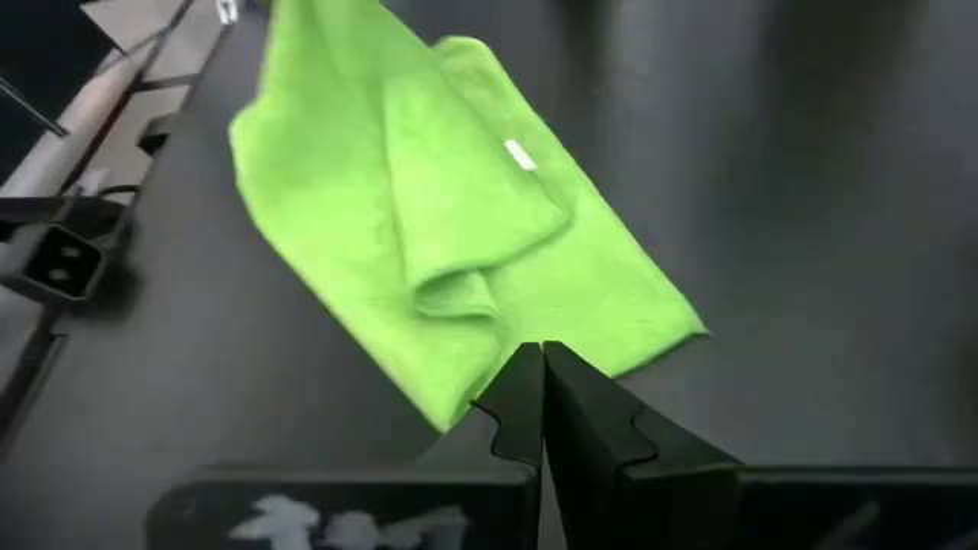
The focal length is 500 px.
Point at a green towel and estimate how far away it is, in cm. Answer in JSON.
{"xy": [463, 251], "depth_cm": 28.1}
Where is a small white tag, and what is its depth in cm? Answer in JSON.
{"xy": [514, 147], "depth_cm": 32.1}
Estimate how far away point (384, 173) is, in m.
0.33
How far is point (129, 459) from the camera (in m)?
0.28
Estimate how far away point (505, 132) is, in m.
0.33
